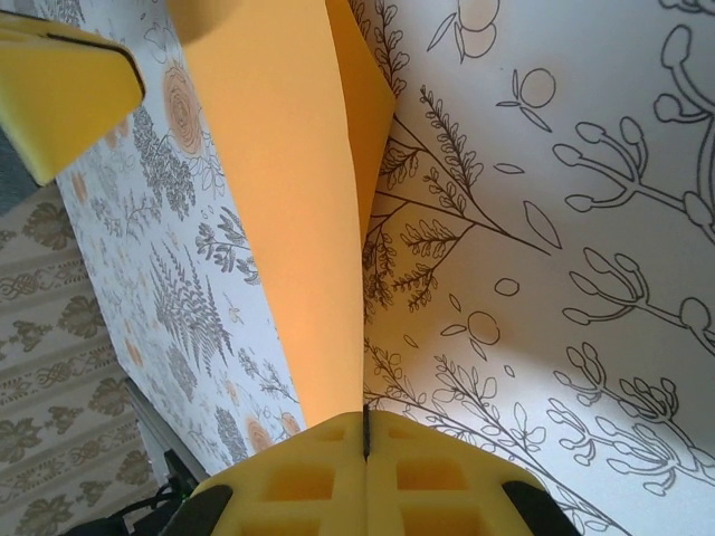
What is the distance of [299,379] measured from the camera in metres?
0.176

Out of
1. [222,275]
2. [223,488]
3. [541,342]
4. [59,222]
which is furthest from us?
[59,222]

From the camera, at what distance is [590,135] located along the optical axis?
0.248 ft

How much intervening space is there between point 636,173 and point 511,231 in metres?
0.026

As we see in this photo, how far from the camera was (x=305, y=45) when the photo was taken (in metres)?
0.114

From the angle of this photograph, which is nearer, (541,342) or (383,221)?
(541,342)

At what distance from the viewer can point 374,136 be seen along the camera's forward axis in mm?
107

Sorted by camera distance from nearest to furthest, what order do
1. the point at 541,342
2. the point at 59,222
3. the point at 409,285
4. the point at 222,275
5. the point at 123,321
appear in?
1. the point at 541,342
2. the point at 409,285
3. the point at 222,275
4. the point at 123,321
5. the point at 59,222

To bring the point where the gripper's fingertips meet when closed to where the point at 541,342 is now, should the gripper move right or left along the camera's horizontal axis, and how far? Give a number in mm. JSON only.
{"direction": "right", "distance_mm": 39}

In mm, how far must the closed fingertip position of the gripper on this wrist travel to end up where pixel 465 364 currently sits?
36

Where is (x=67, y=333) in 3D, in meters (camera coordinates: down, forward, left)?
(0.098, 0.646, 0.439)

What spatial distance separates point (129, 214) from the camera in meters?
0.340

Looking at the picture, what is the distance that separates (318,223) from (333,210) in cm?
1.0

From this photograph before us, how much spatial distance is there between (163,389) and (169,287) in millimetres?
192

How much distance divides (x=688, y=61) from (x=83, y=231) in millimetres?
626

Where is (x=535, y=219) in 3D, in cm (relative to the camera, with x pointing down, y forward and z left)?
(-1.0, 8.8, -3.5)

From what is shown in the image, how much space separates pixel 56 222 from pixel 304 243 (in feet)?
2.080

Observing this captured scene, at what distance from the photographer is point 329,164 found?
12.1 cm

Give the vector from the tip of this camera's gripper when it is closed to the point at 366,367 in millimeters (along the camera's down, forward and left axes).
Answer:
(-1, 58, -1)

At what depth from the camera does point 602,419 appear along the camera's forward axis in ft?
0.296

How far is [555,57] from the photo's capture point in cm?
7.6

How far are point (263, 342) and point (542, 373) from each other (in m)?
0.146

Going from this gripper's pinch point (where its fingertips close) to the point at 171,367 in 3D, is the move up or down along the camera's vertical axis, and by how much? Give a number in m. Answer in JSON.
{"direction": "down", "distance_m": 0.055}

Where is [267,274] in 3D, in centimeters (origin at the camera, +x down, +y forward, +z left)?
(0.3, 17.2, 3.7)

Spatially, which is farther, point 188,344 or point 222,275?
point 188,344

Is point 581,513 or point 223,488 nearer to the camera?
point 223,488

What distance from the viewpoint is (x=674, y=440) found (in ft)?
0.264
